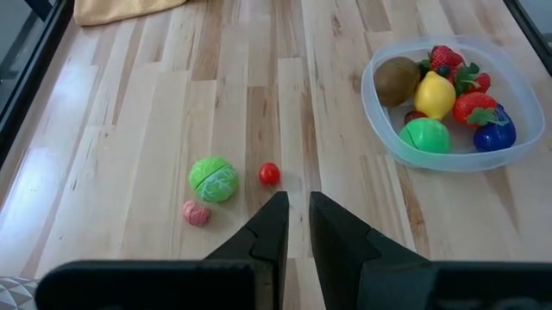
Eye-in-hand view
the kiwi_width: 4.9 centimeters
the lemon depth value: 30.5 centimeters
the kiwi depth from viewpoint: 31.4 centimeters
